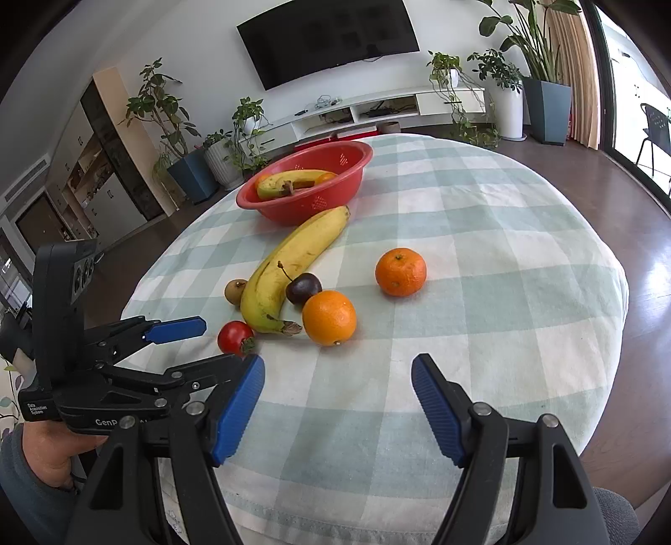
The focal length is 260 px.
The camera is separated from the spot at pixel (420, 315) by 0.180 m.
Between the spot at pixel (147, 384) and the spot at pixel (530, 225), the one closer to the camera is the spot at pixel (147, 384).
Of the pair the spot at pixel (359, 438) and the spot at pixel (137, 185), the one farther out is the spot at pixel (137, 185).
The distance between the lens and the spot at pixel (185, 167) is 1.989 m.
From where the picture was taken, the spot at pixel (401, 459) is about 0.117 m away.
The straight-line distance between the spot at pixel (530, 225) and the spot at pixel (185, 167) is 2.702 m.
